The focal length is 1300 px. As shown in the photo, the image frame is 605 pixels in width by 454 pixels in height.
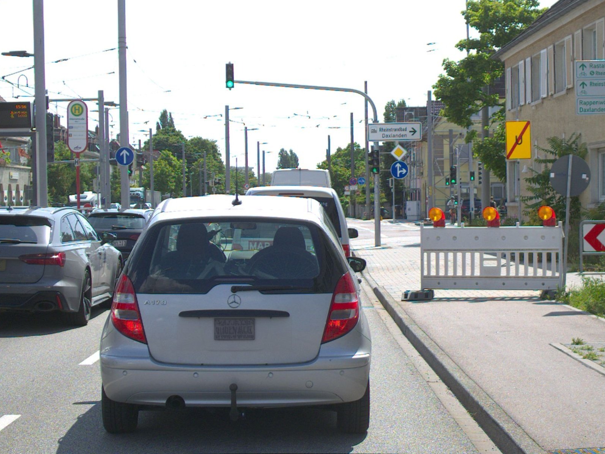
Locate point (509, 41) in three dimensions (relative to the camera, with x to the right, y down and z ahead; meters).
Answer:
(7.13, -6.35, 44.62)

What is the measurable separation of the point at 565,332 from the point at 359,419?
20.8ft

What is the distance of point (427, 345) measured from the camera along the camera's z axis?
45.3 ft

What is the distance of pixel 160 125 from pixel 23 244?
1024 inches

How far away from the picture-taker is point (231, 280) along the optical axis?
8605 millimetres

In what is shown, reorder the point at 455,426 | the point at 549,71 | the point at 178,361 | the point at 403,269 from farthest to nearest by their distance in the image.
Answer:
the point at 549,71
the point at 403,269
the point at 455,426
the point at 178,361

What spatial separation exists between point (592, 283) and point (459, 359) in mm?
9964

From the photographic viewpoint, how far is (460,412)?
32.0 feet

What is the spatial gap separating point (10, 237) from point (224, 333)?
7866 mm

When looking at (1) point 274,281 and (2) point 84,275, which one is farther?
(2) point 84,275

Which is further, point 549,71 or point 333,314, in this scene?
point 549,71

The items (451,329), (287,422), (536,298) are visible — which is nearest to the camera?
(287,422)

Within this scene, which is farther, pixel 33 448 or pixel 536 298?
pixel 536 298

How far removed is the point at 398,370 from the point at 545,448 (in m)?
4.34

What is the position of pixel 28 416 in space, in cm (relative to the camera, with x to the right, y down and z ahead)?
(-196, 135, 925)

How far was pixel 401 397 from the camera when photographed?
1045 cm

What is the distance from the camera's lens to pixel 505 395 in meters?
9.73

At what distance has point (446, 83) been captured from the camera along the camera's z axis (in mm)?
46419

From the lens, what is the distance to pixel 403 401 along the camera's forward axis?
1019 centimetres

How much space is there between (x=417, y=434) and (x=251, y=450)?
4.04 feet

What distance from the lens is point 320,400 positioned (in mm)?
7817

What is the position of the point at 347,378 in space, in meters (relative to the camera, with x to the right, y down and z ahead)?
(0.27, 0.91, 7.84)

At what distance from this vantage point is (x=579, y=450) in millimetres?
7644
